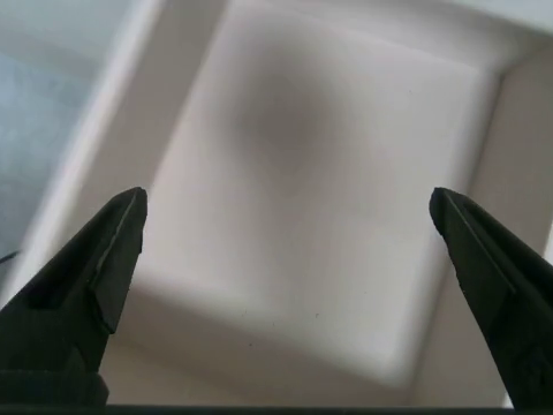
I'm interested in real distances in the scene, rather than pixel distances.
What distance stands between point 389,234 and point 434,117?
0.409 feet

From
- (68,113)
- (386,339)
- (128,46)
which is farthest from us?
(68,113)

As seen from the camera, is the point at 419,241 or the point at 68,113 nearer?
the point at 419,241

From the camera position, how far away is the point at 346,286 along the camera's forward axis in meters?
0.381

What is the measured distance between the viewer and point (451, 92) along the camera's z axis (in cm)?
37.3

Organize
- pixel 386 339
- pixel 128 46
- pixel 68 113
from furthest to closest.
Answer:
pixel 68 113 → pixel 386 339 → pixel 128 46

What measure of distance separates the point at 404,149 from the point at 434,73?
0.077 m

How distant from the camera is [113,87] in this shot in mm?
265

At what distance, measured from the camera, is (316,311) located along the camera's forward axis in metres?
0.377

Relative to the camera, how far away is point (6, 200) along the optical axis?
762mm

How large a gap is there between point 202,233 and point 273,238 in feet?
0.243

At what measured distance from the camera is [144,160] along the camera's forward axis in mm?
354

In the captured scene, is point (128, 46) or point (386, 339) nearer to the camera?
point (128, 46)

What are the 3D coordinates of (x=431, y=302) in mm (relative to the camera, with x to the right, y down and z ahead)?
(153, 94, 378)

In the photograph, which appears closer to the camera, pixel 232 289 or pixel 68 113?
pixel 232 289

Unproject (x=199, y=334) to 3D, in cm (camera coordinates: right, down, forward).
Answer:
(-7.7, 12.8, 37.4)

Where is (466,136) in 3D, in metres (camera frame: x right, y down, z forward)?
(0.187, -0.070, 0.378)

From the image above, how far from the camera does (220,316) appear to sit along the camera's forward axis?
37.7cm

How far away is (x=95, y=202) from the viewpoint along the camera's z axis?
294 millimetres

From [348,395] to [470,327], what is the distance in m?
0.138

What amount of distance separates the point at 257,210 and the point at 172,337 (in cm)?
15.3

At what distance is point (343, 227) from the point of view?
388 mm

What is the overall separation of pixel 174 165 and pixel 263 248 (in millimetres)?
127
